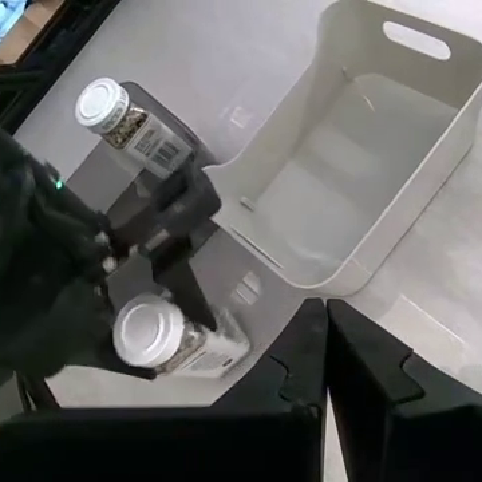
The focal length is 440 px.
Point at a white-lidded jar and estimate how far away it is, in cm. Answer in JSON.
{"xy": [133, 129], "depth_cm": 36.8}
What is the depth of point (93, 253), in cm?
21.4
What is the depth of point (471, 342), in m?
0.296
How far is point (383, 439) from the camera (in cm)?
6.1
